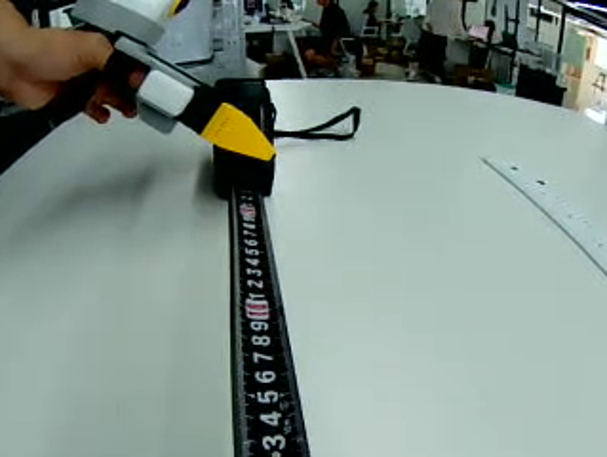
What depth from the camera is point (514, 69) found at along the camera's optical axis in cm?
413.2

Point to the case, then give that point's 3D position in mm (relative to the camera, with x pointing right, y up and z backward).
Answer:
(246, 176), at (-40, 38, -287)

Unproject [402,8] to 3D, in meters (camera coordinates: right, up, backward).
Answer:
(1.451, 3.350, -5.250)

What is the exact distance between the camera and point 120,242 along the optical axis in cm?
25.3

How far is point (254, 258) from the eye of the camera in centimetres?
21.7

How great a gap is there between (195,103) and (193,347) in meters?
0.157

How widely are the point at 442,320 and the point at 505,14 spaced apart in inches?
214.46

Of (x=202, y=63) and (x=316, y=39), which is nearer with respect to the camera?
(x=202, y=63)

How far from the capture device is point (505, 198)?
0.319 m

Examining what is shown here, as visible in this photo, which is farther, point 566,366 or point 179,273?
point 179,273

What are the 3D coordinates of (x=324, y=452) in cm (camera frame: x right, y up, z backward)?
(0.8, -8.1, -13.0)

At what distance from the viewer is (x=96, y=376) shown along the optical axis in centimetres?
15.7

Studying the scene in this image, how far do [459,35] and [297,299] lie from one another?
212.74 inches

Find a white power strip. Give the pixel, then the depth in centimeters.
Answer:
[596, 259], 24.7 centimeters

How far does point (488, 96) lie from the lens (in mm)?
750

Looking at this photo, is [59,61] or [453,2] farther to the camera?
[453,2]

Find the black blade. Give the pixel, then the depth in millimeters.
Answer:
(263, 368), 150 millimeters

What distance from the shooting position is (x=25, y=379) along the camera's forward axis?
152mm

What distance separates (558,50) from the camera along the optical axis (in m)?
4.515

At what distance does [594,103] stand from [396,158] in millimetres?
5823
